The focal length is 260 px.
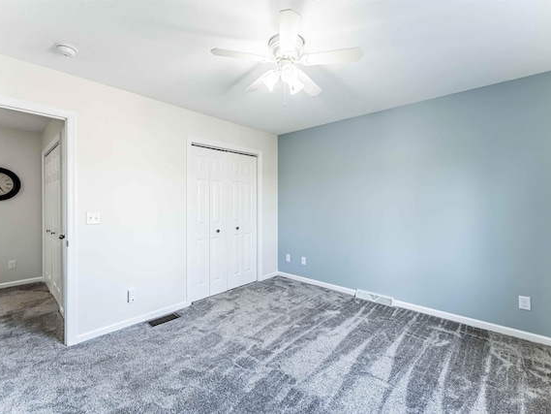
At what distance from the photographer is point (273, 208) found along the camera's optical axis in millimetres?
4381

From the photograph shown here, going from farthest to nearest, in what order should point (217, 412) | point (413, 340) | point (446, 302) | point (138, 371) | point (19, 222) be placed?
point (19, 222) > point (446, 302) > point (413, 340) > point (138, 371) > point (217, 412)

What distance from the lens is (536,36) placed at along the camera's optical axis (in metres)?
1.84

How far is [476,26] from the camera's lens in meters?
1.72

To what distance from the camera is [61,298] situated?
285cm

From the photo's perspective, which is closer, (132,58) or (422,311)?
(132,58)

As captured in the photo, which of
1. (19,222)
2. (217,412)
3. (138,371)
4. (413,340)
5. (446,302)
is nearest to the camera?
(217,412)

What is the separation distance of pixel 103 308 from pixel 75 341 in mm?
317

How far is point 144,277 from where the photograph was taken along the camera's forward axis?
274 cm

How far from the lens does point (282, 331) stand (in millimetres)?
2556

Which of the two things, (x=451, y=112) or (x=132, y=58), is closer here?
(x=132, y=58)

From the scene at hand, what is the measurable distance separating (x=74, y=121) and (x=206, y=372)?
237 centimetres

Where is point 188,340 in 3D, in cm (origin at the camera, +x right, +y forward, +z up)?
(-80, 235, -122)

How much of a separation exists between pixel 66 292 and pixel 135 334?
0.72 m

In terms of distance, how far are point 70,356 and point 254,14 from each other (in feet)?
9.38

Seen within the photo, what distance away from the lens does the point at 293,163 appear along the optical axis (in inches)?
166

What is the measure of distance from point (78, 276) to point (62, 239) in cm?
43

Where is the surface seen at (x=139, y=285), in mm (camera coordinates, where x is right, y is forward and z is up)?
(-1441, 2706, -830)

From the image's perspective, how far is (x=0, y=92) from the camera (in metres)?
1.90

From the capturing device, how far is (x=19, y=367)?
1.88 metres

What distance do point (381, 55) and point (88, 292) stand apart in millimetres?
3205

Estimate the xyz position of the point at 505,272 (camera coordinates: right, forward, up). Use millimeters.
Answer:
(2174, 2565, -623)

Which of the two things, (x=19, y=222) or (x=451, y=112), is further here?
(x=19, y=222)
